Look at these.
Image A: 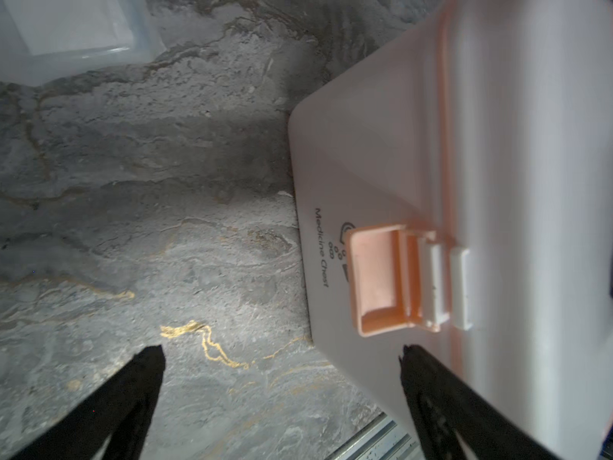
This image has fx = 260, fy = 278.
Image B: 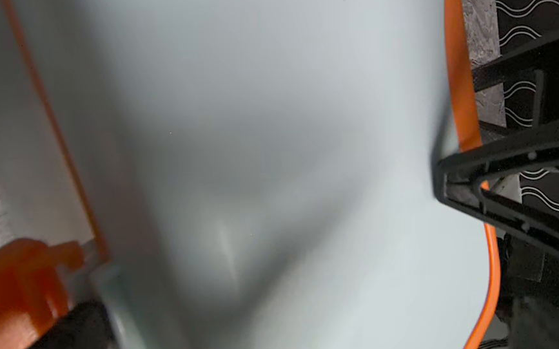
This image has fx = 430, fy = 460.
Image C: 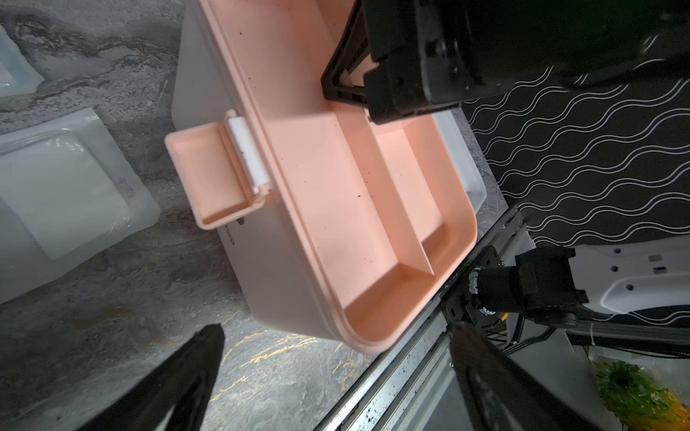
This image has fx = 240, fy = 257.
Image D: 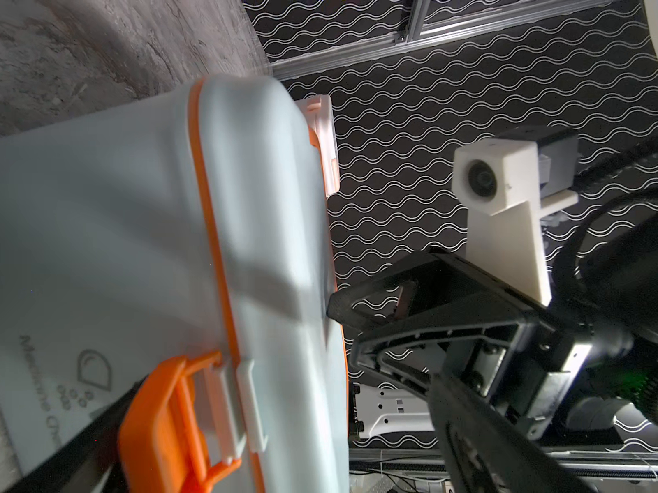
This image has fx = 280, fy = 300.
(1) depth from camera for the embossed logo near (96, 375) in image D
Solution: The camera is 105 millimeters from the embossed logo near (96, 375) in image D.
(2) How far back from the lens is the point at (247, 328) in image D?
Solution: Maybe 94 millimeters.
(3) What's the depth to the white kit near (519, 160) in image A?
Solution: The camera is 91 millimeters from the white kit near (519, 160) in image A.
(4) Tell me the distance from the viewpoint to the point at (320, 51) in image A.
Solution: That's 218 millimeters.
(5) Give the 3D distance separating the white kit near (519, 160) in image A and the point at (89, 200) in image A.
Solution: Around 202 millimeters, point to point.
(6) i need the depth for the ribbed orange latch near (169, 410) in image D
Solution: The camera is 70 millimeters from the ribbed orange latch near (169, 410) in image D.
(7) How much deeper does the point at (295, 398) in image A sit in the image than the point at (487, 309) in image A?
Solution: Roughly 127 millimeters.
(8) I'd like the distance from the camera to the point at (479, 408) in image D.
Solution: About 80 millimeters from the camera.
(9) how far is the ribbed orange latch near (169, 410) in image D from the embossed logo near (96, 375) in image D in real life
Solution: approx 64 millimeters
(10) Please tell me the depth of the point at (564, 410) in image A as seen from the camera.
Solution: Close to 107 millimeters.
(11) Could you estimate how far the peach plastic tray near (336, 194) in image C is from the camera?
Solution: That's 174 millimeters.
